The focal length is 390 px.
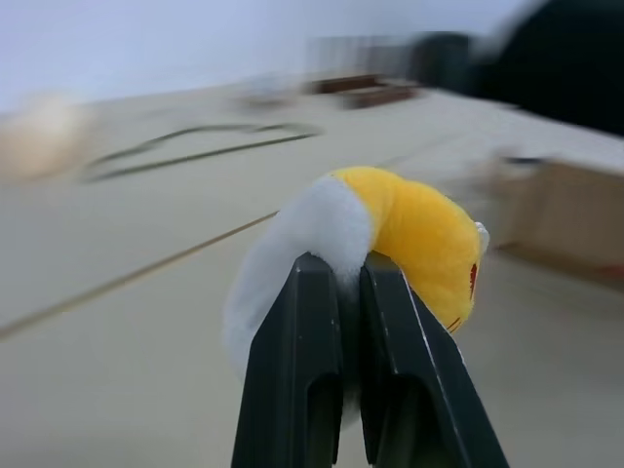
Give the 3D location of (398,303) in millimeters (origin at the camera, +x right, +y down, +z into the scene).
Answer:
(15, 12, 68)

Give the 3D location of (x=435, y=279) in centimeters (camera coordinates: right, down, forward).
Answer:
(3.2, 1.1, 10.0)

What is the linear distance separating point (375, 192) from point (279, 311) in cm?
4.1

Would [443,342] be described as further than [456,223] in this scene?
No

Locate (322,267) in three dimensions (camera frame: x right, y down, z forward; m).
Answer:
(0.002, 0.006, 0.078)

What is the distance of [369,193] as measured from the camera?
93 mm

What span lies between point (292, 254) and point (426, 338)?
4.0 centimetres

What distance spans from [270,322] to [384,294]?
0.02 metres

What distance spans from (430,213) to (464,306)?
0.03m

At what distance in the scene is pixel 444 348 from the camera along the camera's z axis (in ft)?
0.20

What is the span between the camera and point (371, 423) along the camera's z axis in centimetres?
6.6

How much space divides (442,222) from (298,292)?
0.165 feet

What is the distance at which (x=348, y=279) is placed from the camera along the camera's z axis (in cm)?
7.8

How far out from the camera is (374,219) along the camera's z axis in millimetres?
90

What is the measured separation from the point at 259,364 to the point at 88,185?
0.37m

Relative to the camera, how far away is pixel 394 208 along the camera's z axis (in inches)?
3.91

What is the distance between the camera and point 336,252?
0.08 metres

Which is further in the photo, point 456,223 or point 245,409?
point 456,223

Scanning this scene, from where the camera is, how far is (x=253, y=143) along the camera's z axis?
479mm

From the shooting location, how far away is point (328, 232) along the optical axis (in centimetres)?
8.5
